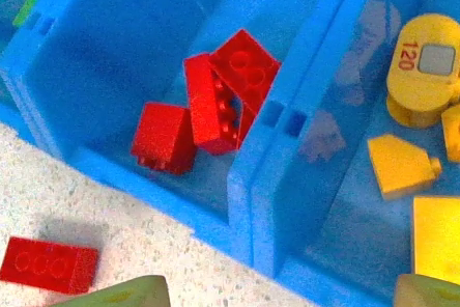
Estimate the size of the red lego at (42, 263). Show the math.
Actual size ≈ 6.7 cm
Opposite edges: (4, 256), (93, 274)
Size in pixels = √((93 − 4)² + (274 − 256)²) = 91 px
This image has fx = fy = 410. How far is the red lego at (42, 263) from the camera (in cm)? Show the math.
Distance = focal length × actual size / size in pixels = 410 × 6.7 / 91 = 30.2 cm
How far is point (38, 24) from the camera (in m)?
0.219
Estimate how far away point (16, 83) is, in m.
0.217
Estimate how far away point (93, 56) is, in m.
0.243
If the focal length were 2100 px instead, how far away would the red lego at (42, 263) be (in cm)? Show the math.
Distance = focal length × actual size / size in pixels = 2100 × 6.7 / 91 = 154.6 cm
